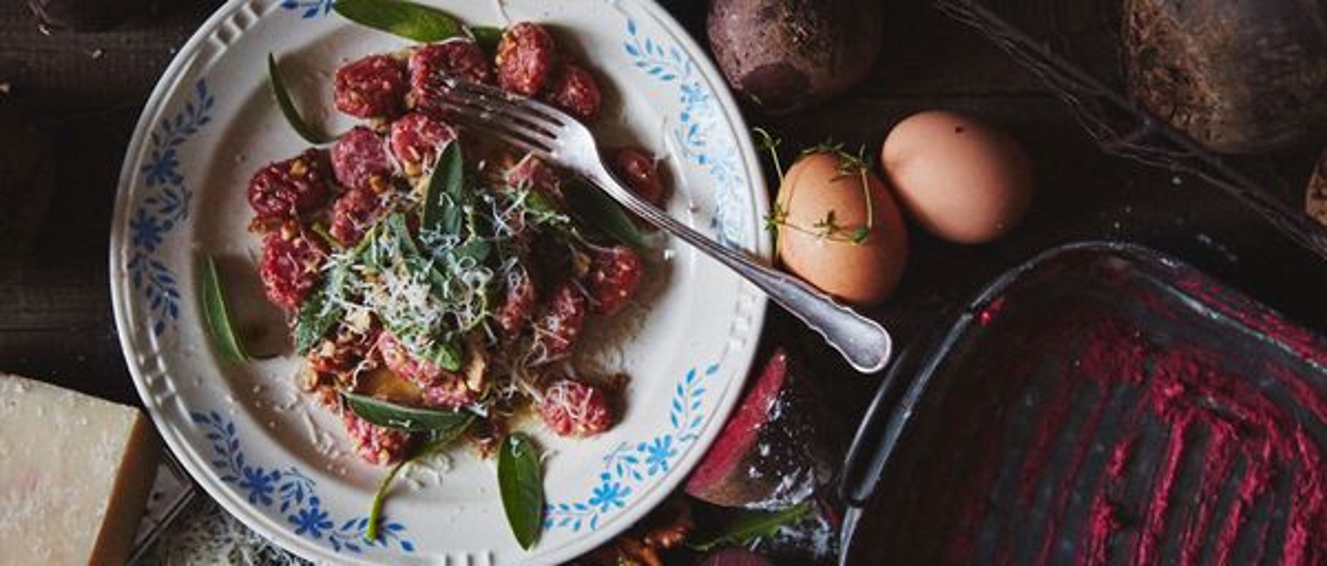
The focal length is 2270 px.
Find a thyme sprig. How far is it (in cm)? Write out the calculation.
Position in the image: (830, 217)
Opposite edges: (759, 129), (868, 237)
Span in the image = sqrt((868 - 759)**2 + (237 - 129)**2) = 153 px
True span ~ 5.5 cm
Depth = focal length * true span / span in the image = 2270 * 5.5 / 153 = 81.6 cm
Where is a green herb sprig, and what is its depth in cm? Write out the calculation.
Position in the image: (425, 452)
Opposite edges: (366, 538), (465, 414)
Span in the image = sqrt((465 - 366)**2 + (538 - 414)**2) = 159 px
True span ~ 6.0 cm
Depth = focal length * true span / span in the image = 2270 * 6.0 / 159 = 85.7 cm
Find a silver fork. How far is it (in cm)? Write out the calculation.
Position in the image: (589, 164)
Opposite edges: (443, 80), (890, 354)
Span in the image = sqrt((890 - 443)**2 + (354 - 80)**2) = 524 px
True span ~ 19.3 cm
Depth = focal length * true span / span in the image = 2270 * 19.3 / 524 = 83.6 cm
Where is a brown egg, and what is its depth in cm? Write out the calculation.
Position in the image: (839, 231)
Opposite edges: (795, 164), (885, 297)
Span in the image = sqrt((885 - 795)**2 + (297 - 164)**2) = 161 px
True span ~ 5.7 cm
Depth = focal length * true span / span in the image = 2270 * 5.7 / 161 = 80.4 cm
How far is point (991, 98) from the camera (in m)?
0.860
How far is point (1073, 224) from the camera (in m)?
0.859
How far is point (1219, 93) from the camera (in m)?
0.757
